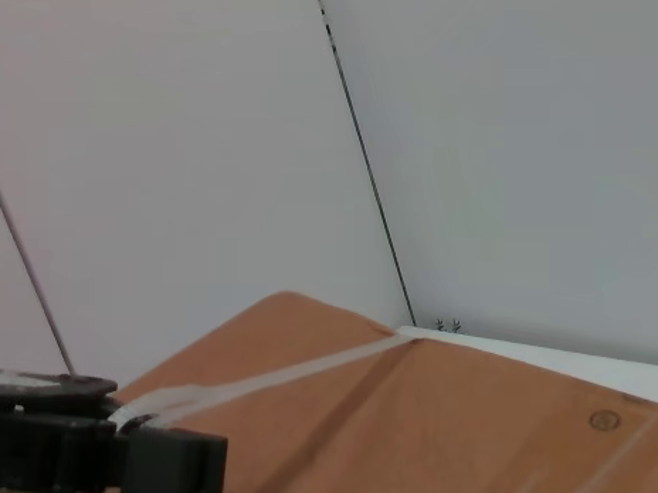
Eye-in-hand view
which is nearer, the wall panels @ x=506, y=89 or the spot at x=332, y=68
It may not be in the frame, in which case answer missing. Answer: wall panels @ x=506, y=89
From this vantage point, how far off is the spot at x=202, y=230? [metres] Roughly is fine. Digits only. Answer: 0.86
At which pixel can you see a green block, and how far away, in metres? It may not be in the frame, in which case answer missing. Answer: missing
